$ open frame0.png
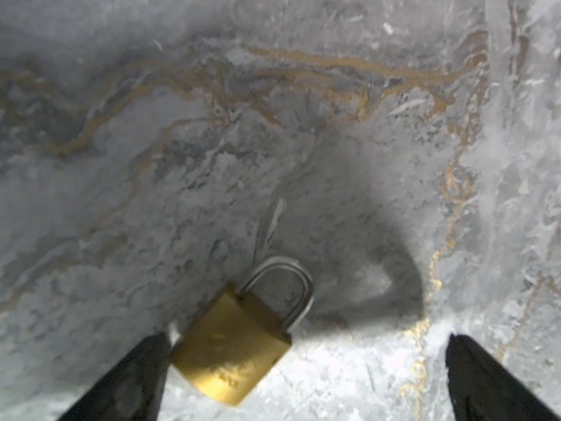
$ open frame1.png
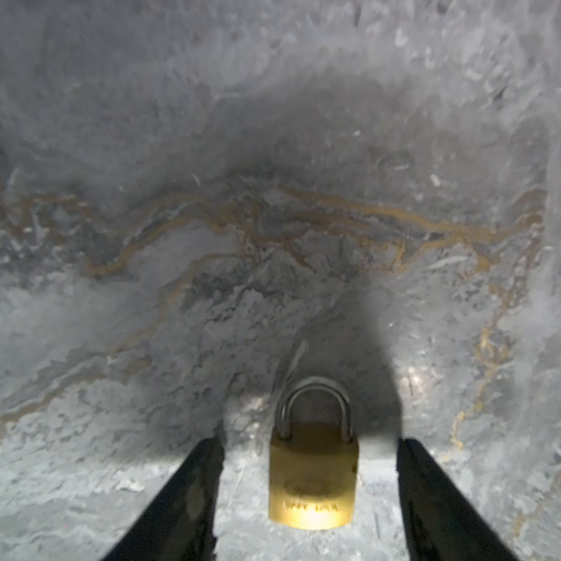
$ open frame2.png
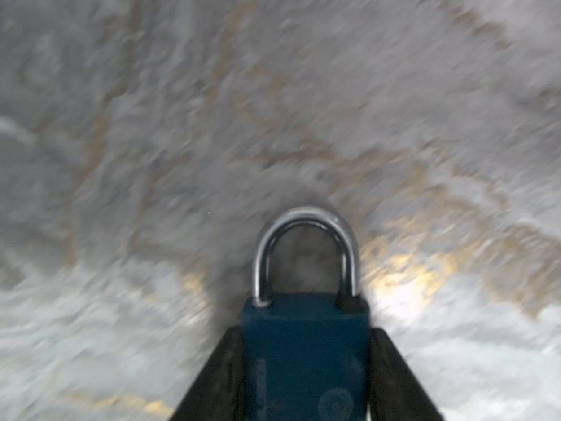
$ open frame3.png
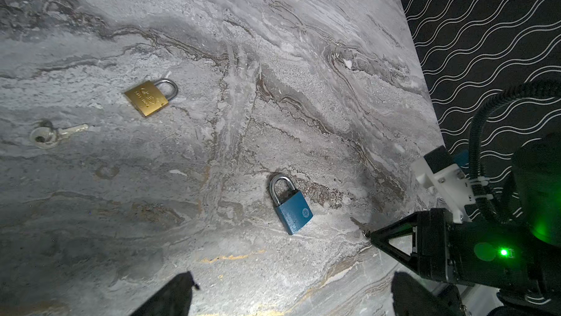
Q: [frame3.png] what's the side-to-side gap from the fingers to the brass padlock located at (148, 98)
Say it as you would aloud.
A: thirteen centimetres left
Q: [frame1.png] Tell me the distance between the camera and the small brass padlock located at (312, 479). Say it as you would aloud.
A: nine centimetres
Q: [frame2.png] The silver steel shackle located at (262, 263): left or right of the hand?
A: left
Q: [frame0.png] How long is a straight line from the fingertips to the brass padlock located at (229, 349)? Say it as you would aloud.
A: two centimetres
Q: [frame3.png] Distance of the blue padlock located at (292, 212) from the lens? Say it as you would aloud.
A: twenty-four centimetres
